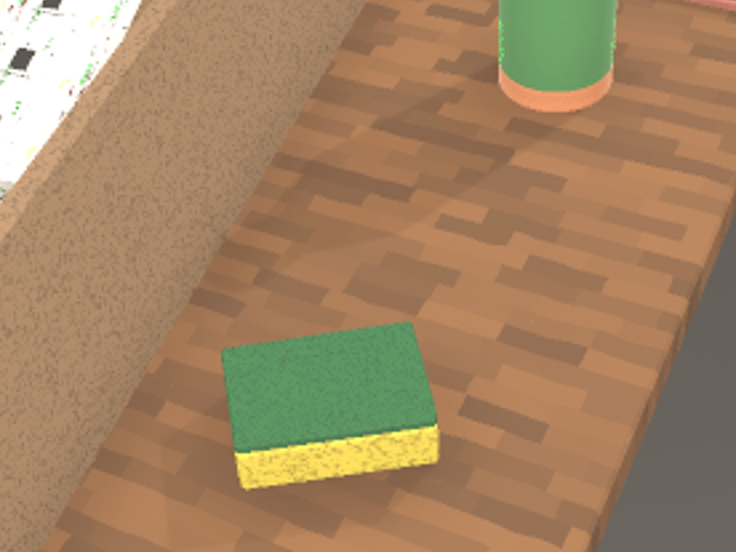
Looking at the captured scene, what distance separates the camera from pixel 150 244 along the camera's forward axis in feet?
2.42

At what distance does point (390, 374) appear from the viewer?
717mm

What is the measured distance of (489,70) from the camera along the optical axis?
91.7cm

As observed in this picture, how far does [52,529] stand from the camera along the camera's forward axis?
2.309 feet

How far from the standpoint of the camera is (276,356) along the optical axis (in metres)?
0.73

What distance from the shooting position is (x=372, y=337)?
2.405ft

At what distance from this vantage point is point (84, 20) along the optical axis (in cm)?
79.6

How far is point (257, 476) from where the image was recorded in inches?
27.89
